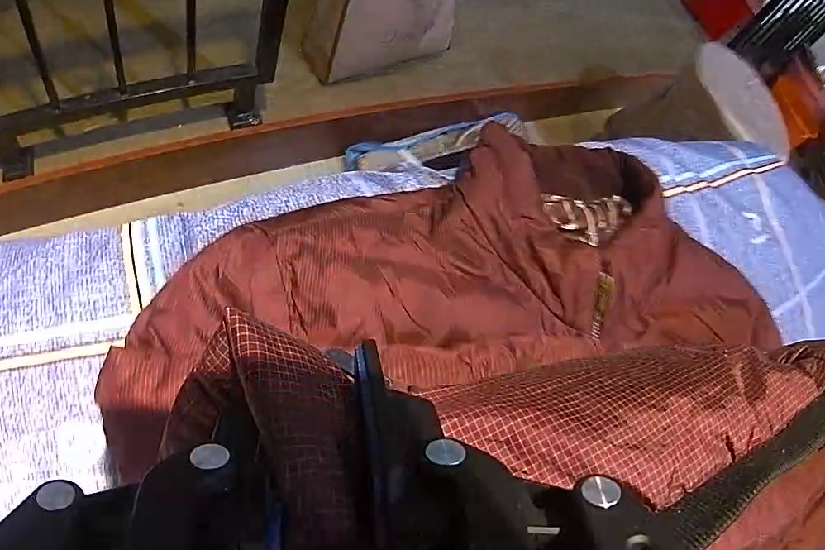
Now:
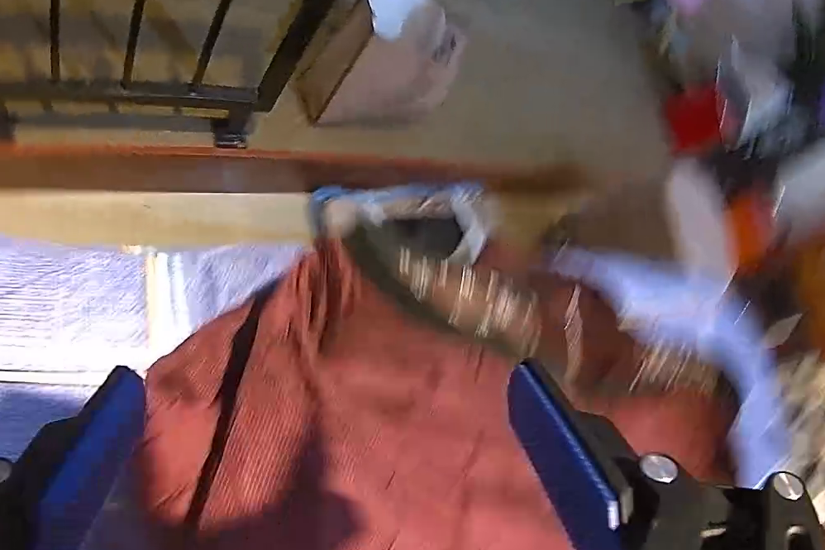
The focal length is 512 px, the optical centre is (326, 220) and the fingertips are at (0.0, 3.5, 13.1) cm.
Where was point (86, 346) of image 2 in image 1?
[66, 320]
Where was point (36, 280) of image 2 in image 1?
[17, 270]
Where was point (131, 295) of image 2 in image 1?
[106, 263]
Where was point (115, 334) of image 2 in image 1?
[93, 303]
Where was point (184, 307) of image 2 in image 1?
[159, 262]
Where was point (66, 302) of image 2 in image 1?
[44, 283]
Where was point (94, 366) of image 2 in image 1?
[75, 337]
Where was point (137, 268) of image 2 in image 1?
[112, 237]
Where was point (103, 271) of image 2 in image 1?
[79, 247]
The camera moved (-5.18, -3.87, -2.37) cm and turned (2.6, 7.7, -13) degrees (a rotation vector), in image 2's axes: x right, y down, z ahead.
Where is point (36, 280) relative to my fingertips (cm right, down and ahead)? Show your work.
In image 1: (17, 270)
Lens distortion: too large to triangulate
Depth ≈ 24.8 cm
Right of the camera ≈ -16.0 cm
Down from the camera ≈ 3.3 cm
From the fingertips = (right, down, depth) - fingertips = (-16.0, 3.3, 24.8) - (0.0, 3.5, 13.1) = (-16.0, -0.2, 11.7) cm
Between the fingers? no
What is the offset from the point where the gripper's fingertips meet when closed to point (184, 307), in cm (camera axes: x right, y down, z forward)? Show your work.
In image 1: (159, 262)
Lens distortion: small
Corrected for the turn = (159, 262) rotated by (-2.6, -7.7, 13) degrees = (70, 239)
Disparity in x = 70 - 184 = -114 px
Pixels from centre = 70 - 326 = -256 px
Depth = (focal length × move right - pixels from centre × move ahead) / disparity = (512 × (-5.18) - (-256) × (-2.37)) / (-114) = (-2652.16 - 606.72) / (-114) = -3258.88 / (-114) = 28.6 cm
Right of the camera ≈ -8.2 cm
Down from the camera ≈ 5.0 cm
From the fingertips = (right, down, depth) - fingertips = (-8.2, 5.0, 28.6) - (0.0, 3.5, 13.1) = (-8.2, 1.5, 15.5) cm
Between the fingers? no
